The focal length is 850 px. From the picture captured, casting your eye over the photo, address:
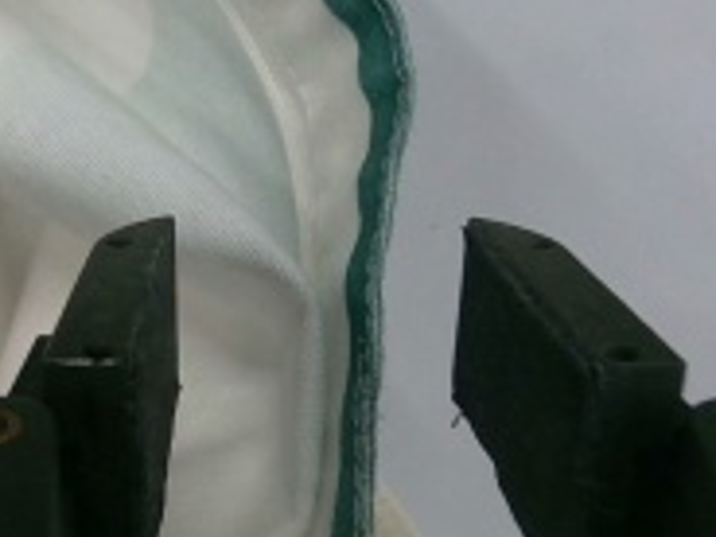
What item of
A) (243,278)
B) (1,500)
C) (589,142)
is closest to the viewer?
(1,500)

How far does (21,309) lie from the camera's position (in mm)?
194

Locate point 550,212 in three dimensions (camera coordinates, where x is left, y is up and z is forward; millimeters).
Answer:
(-51, 16, 238)

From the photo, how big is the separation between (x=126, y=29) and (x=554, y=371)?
17.6cm

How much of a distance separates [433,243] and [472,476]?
0.060 m

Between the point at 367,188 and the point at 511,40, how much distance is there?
0.227 ft

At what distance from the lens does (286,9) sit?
22.9cm

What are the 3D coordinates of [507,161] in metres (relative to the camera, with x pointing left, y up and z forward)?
(-0.040, 0.030, 0.240)

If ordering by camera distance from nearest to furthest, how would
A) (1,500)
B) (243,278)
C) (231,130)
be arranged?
(1,500) → (243,278) → (231,130)

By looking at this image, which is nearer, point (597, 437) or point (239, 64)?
point (597, 437)

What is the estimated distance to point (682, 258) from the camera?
24.3cm

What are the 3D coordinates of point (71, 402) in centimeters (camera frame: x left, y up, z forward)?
(2.5, -1.2, 7.2)

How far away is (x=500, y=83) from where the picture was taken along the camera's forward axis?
24.7 cm

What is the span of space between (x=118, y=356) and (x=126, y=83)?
15.7 centimetres

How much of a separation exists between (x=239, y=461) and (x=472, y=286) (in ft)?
0.380

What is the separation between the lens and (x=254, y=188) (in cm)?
21.5

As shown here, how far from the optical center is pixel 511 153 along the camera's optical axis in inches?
9.48

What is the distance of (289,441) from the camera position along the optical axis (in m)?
0.202

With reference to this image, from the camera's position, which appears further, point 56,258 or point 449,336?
point 449,336

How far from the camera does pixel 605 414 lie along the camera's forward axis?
0.245 ft

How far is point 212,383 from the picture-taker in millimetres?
201

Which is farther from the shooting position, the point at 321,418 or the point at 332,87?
the point at 332,87

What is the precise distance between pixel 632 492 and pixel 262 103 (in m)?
0.166
